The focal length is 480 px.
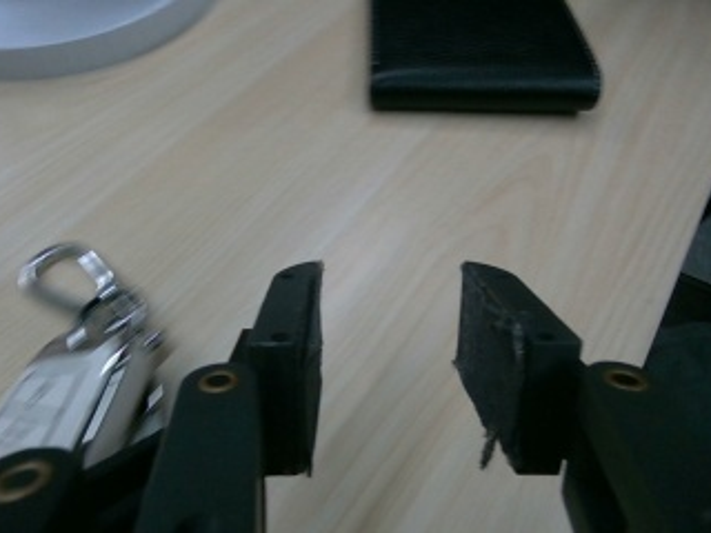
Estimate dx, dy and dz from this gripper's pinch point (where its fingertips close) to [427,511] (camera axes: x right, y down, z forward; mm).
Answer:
(11, 61, 21)

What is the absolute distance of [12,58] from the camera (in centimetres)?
20.9

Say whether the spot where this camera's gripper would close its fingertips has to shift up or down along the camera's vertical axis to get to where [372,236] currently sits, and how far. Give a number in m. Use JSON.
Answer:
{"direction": "up", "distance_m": 0.019}

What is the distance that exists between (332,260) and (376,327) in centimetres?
3.0

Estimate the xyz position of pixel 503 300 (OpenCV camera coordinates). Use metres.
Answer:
(0.026, 0.006, 0.084)

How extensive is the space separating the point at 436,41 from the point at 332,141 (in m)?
0.071

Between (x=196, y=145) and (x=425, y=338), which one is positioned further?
(x=196, y=145)

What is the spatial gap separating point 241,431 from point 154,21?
0.225 m

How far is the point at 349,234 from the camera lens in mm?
182

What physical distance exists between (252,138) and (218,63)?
0.178 feet

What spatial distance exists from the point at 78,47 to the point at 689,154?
0.278 m

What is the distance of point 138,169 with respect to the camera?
0.631 ft

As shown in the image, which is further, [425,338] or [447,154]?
[447,154]

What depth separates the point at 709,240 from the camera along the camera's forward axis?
2.908ft

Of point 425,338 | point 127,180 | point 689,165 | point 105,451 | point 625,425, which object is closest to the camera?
point 625,425

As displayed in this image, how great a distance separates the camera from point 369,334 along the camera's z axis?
0.161 meters

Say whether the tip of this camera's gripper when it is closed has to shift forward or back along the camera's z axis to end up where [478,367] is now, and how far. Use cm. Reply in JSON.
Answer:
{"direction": "back", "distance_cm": 2.2}

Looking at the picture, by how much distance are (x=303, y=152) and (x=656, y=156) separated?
0.512 ft

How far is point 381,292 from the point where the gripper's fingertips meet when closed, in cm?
5.6

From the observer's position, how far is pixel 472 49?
0.219m

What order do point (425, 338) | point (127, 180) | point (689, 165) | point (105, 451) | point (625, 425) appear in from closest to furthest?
1. point (625, 425)
2. point (105, 451)
3. point (425, 338)
4. point (127, 180)
5. point (689, 165)

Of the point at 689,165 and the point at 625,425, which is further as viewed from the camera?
the point at 689,165

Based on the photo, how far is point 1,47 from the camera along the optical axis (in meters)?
0.206

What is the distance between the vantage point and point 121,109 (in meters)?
0.210

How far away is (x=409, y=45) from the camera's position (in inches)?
8.66

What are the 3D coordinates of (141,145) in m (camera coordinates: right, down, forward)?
(-0.089, -0.050, 0.200)

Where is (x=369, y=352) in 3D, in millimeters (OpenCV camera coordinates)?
(5, 28, 158)
